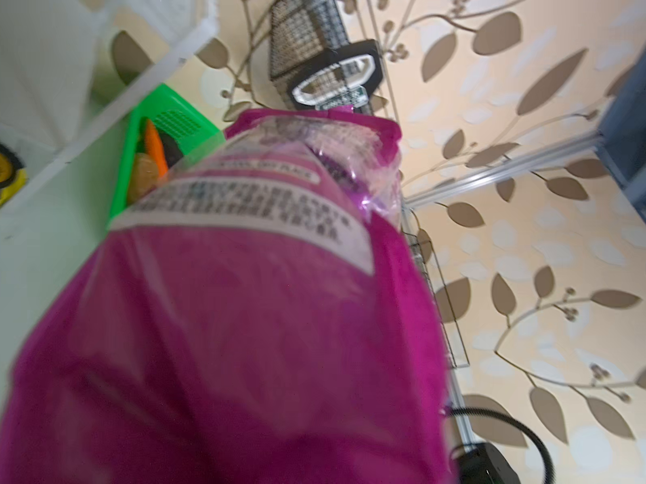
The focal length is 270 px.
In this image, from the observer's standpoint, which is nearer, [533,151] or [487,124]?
[487,124]

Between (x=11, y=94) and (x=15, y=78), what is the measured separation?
1.7 centimetres

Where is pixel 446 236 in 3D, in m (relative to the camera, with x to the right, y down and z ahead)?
(0.390, -0.016, 0.910)

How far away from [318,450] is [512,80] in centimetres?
77.4

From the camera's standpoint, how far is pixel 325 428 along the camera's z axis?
2.64 inches

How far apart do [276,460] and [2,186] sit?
436mm

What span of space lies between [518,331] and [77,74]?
1009 millimetres

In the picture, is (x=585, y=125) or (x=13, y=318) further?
(x=585, y=125)

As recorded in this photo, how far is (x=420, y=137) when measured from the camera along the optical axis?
72.0cm

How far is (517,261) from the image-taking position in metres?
0.818

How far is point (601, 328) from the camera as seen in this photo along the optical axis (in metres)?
0.713

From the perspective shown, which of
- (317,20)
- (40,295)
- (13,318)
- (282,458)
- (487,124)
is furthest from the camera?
(487,124)

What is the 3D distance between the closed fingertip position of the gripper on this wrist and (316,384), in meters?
0.030

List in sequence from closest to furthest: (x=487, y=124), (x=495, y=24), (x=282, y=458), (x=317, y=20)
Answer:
(x=282, y=458) < (x=317, y=20) < (x=495, y=24) < (x=487, y=124)

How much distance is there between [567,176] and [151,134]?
1.073m

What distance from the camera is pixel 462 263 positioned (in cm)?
87.1

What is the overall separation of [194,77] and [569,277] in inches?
39.04

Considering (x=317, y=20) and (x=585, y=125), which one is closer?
(x=317, y=20)

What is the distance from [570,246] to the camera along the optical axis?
78.2 cm

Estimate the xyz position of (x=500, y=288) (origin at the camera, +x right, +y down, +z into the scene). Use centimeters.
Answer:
(49.3, 12.4, 81.4)

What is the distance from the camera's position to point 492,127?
731 mm

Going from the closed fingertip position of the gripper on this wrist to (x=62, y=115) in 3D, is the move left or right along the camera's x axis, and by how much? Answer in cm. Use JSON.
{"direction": "left", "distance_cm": 25.0}

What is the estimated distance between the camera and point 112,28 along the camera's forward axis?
39.1 cm

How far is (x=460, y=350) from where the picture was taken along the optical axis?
80.1 cm

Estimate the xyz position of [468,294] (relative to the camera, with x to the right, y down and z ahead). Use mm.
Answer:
(422, 145, 841)

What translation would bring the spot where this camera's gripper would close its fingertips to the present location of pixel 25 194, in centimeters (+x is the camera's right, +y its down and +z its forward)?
(-32.8, -10.2, 18.0)

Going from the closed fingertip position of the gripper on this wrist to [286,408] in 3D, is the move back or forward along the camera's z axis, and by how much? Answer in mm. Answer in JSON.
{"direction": "back", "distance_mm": 27}
